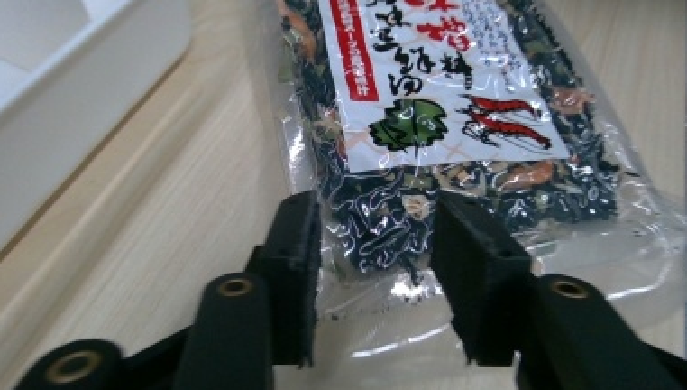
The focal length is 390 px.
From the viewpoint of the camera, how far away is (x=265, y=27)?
0.685 ft

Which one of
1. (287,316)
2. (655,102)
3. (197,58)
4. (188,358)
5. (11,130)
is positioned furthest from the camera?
(655,102)

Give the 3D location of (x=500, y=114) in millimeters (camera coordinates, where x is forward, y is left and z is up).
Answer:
(179, -71, 37)

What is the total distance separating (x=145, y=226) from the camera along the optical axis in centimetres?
15.1

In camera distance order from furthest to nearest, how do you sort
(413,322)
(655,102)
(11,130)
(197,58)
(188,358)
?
1. (655,102)
2. (197,58)
3. (413,322)
4. (11,130)
5. (188,358)

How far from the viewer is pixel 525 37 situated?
20.5cm

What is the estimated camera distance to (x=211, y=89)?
0.186 metres

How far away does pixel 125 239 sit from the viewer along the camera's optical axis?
0.486ft

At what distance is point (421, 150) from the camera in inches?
6.44

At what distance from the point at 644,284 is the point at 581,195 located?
0.044m

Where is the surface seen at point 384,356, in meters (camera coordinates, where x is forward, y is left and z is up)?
(0.139, -0.015, -0.058)

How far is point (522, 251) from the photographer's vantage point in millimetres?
75

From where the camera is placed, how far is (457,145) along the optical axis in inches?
6.58

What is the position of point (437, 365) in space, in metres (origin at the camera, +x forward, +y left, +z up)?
(0.140, -0.034, -0.061)

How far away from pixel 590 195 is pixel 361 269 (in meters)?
0.108

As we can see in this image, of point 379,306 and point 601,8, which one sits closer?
point 379,306

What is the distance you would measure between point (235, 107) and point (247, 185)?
0.137 feet

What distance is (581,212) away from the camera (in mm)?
168

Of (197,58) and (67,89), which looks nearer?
(67,89)

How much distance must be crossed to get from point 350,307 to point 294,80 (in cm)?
10.4

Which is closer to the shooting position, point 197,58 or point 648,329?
point 648,329

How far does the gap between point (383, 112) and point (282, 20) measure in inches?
3.04

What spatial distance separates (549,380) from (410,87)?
0.457ft
